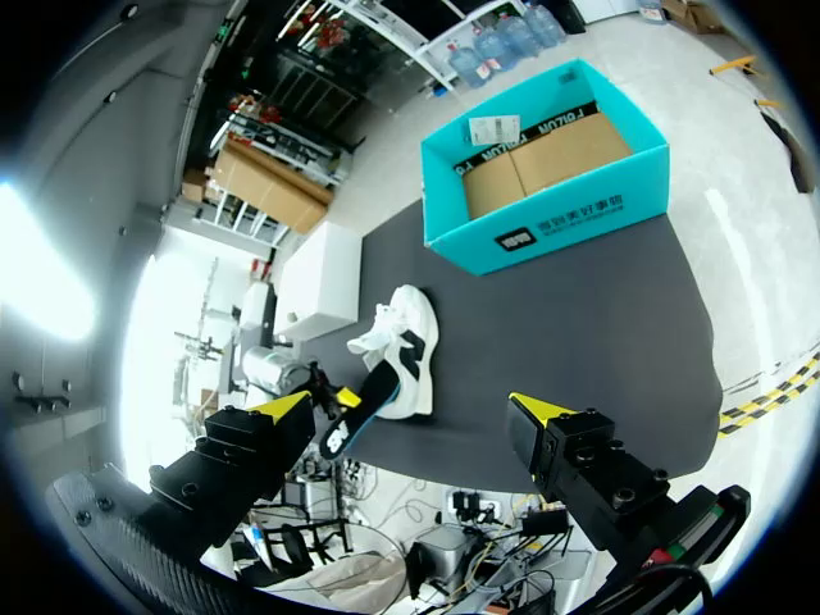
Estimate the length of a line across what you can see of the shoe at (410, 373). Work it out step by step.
True size ≈ 25.2 cm
Opposite edges: (380, 305), (428, 414)
Size in pixels = √((428 - 380)² + (414 - 305)²) = 119 px
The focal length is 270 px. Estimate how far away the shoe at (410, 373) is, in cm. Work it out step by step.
Depth = focal length · true size / size in pixels = 270 · 25.2 / 119 = 57.2 cm
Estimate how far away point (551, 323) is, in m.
0.399
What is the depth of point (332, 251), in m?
0.785
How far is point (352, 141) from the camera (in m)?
3.623
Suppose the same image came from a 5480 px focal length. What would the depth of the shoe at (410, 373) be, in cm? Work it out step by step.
Depth = focal length · true size / size in pixels = 5480 · 25.2 / 119 = 1160.5 cm
